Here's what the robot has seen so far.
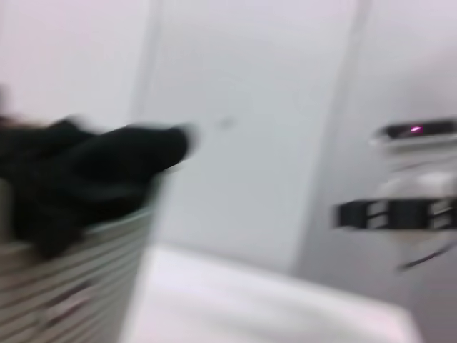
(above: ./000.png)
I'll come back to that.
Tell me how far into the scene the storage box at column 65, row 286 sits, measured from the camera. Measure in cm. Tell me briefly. 30.1 cm, roughly.
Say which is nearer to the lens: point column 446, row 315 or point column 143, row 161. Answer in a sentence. Point column 143, row 161 is nearer the lens.
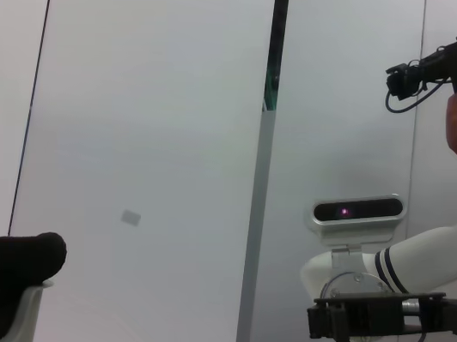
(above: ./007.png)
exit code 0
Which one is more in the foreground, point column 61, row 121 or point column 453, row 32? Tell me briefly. Point column 61, row 121.
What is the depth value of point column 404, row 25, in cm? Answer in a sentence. It's about 159.5 cm away.
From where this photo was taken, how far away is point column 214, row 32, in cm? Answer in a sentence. It's roughly 91.0 cm from the lens.
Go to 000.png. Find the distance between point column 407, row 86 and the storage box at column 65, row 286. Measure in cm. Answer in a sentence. I'd say 71.5 cm.
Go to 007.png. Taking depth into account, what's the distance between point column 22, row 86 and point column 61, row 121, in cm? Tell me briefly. Estimated: 8.1 cm.
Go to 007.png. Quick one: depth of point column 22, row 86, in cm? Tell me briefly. About 84.0 cm.
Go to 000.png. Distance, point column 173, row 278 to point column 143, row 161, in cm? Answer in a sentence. That's roughly 37.2 cm.
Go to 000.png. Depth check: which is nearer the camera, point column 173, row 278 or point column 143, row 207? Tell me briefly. Should be point column 143, row 207.
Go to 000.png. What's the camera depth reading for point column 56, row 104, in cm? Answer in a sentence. It's about 85.8 cm away.
